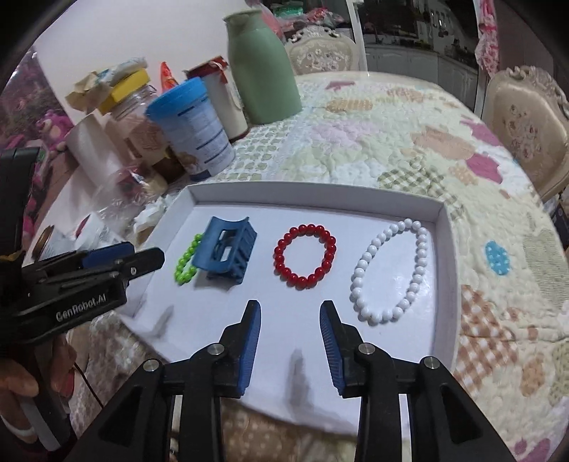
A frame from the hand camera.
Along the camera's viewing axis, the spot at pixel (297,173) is 0.297 m out.
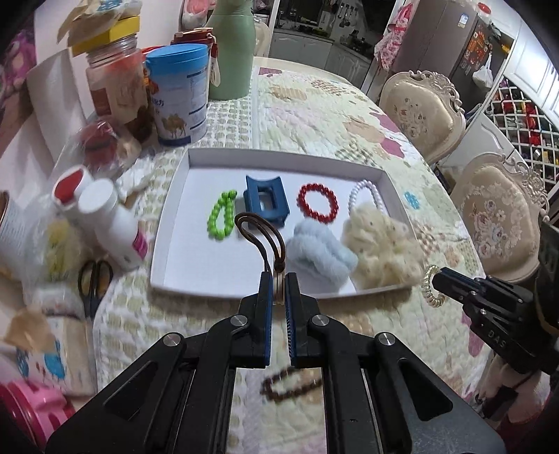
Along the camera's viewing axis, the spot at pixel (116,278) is 0.197 m out.
